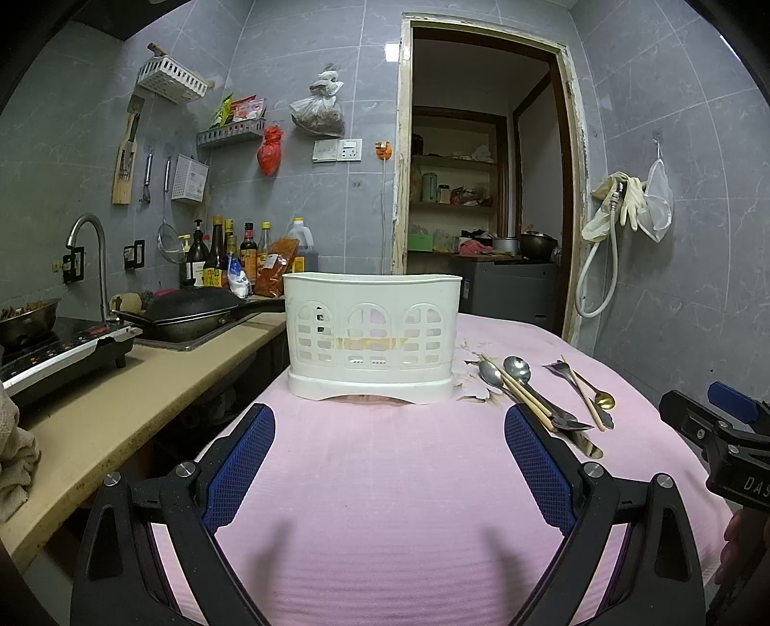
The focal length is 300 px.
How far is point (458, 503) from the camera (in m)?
0.164
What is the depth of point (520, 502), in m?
0.158
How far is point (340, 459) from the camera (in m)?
0.206
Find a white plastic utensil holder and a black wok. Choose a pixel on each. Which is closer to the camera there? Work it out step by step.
White plastic utensil holder: at (371, 337), depth ≈ 28.1 cm
Black wok: at (191, 313), depth ≈ 50.8 cm
Depths: 28.1 < 50.8
Closer to the camera: white plastic utensil holder
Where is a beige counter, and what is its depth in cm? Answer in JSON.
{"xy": [143, 385], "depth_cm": 26.9}
